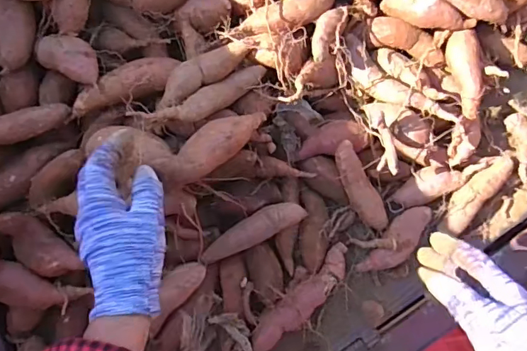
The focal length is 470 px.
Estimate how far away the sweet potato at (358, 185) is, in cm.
54.8
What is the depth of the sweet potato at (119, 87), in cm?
54.5
